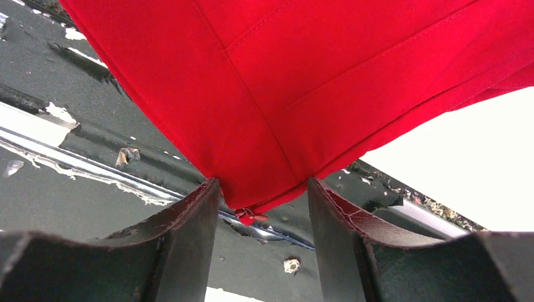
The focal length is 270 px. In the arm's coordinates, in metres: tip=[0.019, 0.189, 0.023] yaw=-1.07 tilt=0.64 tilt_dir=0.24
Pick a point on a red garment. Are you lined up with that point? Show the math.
Red garment: pixel (279, 85)
Going straight down, the gripper lands at: (261, 180)
Offset right in the picture ≈ 0.009 m
Offset up in the picture ≈ 0.052 m
Picture right, in the arm's axes = (cos(yaw), sin(yaw)) = (cos(-1.07), sin(-1.07)) = (0.480, -0.877)
Picture up, in the arm's axes = (-sin(yaw), cos(yaw)) = (0.877, 0.480)
Move = offset right · picture right + offset up · picture up = 0.009 · (0.480, -0.877) + 0.052 · (0.877, 0.480) = (0.050, 0.017) m
New position = tip + move = (0.019, 0.189) + (0.050, 0.017) = (0.069, 0.206) m
Distance to move = √(0.050² + 0.017²) = 0.053 m
Lined up (within 0.02 m)? 0.053 ≥ 0.02, so no
